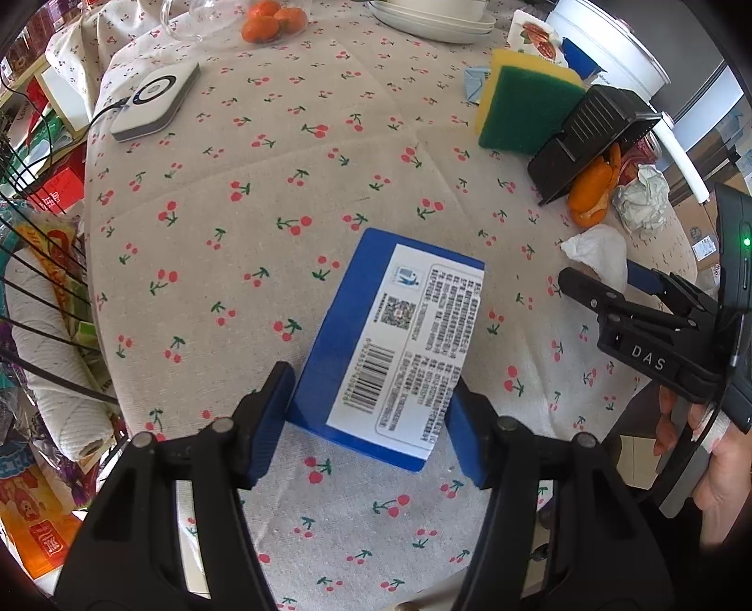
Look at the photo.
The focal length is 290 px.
Can I get the width of the white paper near column 408, row 357 in cm?

Around 4.1 centimetres across.

